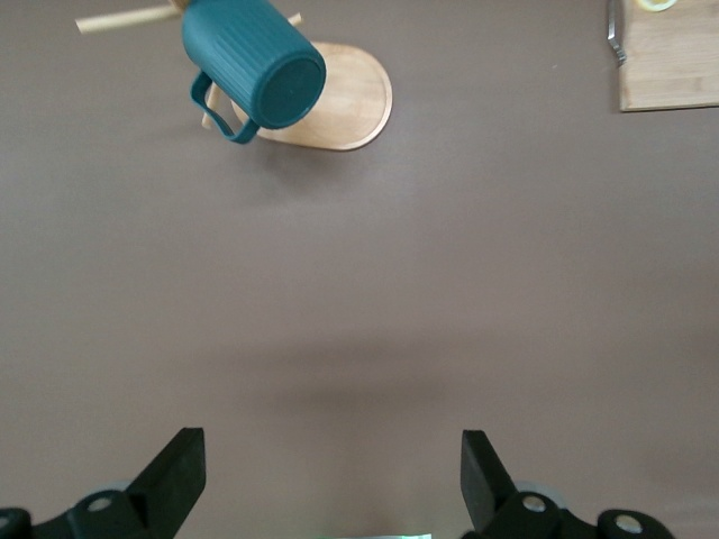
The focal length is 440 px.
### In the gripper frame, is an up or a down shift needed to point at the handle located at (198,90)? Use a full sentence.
In the gripper frame, pointing straight at the handle located at (198,90) requires the gripper to move up.

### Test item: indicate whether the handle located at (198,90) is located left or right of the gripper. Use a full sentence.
Horizontally, the handle located at (198,90) is offset from the gripper to the left.

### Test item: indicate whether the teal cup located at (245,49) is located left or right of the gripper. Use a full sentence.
Horizontally, the teal cup located at (245,49) is offset from the gripper to the left.

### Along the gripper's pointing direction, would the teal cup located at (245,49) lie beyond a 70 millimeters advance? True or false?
true

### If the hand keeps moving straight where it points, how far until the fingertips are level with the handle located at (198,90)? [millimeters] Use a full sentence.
Ignoring sideways offset, the handle located at (198,90) is ahead of the fingertips along the tool axis by 245 millimeters.

